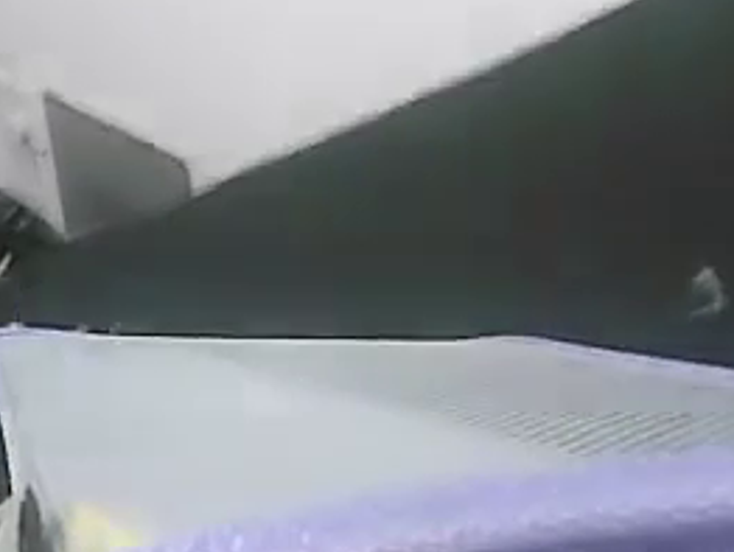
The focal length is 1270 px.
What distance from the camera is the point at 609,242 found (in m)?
0.494

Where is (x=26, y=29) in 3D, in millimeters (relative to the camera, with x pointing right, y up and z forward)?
(-378, 277, 1403)

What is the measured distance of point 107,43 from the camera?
4.244ft

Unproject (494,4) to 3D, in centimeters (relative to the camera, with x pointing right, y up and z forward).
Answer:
(8.4, 18.3, 89.9)

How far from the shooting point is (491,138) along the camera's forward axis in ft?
1.892

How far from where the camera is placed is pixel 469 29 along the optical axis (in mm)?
924

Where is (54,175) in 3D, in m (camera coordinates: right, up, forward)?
(-0.380, 0.125, 1.534)

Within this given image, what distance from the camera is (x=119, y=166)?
141.2cm

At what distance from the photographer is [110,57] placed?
1.301 meters

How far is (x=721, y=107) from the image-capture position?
1.914 ft

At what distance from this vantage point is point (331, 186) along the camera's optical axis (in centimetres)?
55.0

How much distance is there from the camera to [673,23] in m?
0.668

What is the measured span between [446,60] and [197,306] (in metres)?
0.520
